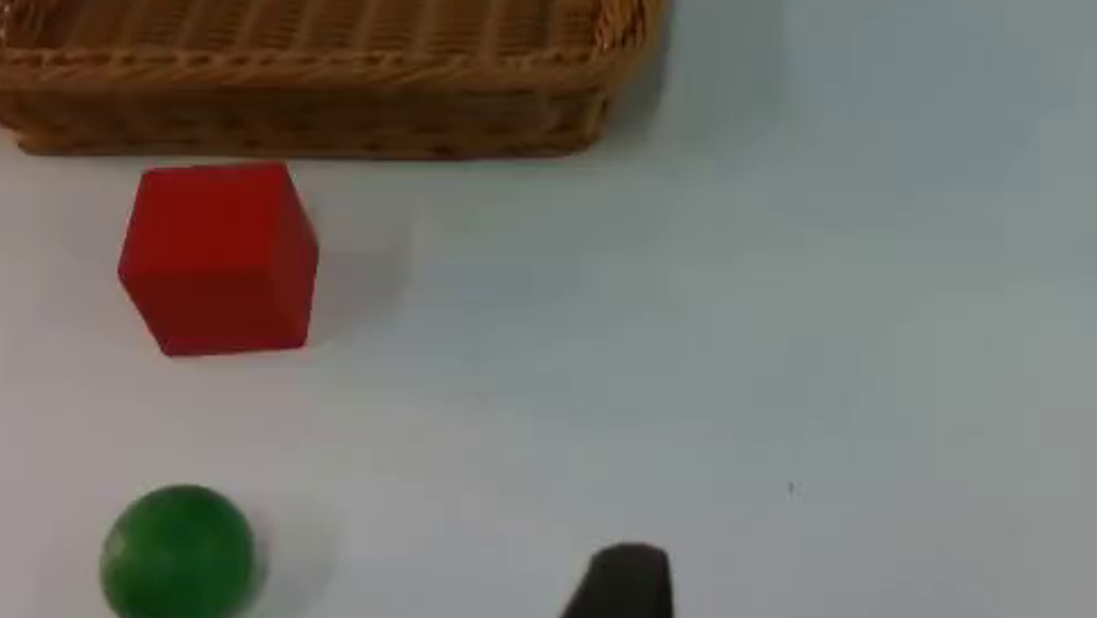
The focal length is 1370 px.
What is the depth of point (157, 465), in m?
0.468
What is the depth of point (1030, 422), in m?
0.473
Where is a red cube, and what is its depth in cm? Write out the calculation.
Position in the image: (220, 259)
Endpoints: (118, 265), (316, 254)
Size in the image = √((316 − 118)² + (265 − 254)²) = 198 px
True size ≈ 6.8 cm
Distance from the camera = focal length × true size / size in the image = 1370 × 6.8 / 198 = 47.1 cm
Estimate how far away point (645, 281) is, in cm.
51.5
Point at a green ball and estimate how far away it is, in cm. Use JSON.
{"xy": [179, 555], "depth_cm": 40.4}
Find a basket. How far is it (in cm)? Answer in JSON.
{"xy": [311, 118], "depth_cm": 52.7}
